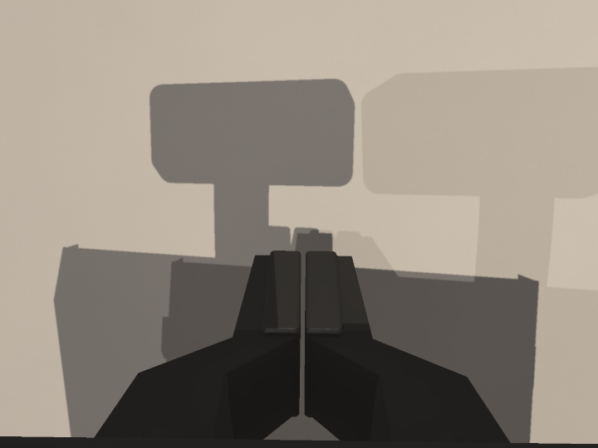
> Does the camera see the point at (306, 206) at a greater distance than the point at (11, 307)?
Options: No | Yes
No
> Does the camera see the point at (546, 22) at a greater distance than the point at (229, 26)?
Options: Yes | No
No
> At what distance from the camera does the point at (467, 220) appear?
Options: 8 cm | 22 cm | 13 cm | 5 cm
13 cm
